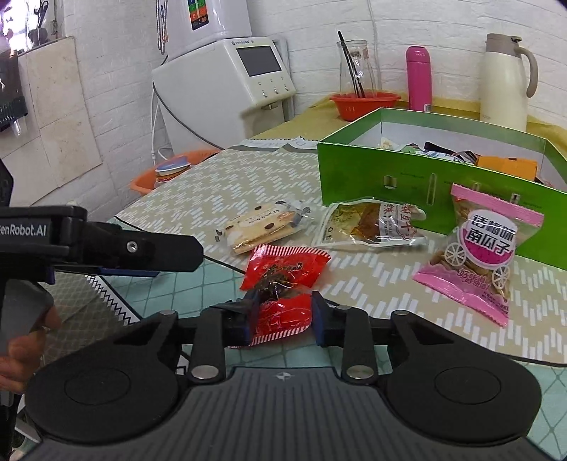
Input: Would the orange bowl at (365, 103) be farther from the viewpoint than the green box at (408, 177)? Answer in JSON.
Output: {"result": true}
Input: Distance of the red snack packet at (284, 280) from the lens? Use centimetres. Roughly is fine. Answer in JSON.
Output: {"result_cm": 16}
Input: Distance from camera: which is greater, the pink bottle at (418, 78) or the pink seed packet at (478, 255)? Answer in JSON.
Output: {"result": "pink bottle"}
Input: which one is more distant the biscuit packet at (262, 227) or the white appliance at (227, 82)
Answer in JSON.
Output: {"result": "white appliance"}
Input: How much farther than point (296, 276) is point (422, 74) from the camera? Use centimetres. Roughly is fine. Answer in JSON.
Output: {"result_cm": 33}
